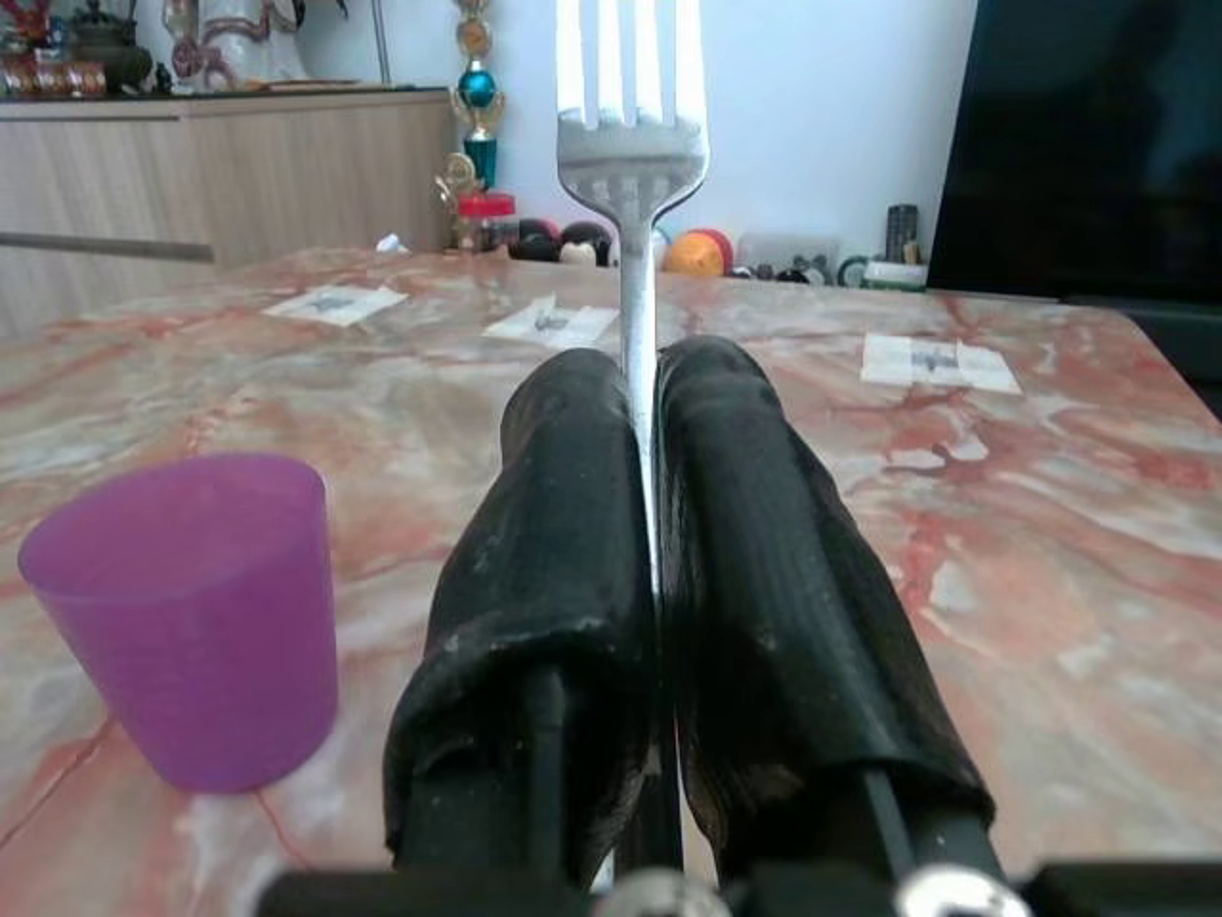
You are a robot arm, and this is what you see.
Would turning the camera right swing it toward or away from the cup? Away from.
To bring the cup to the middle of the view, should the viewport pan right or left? Left.
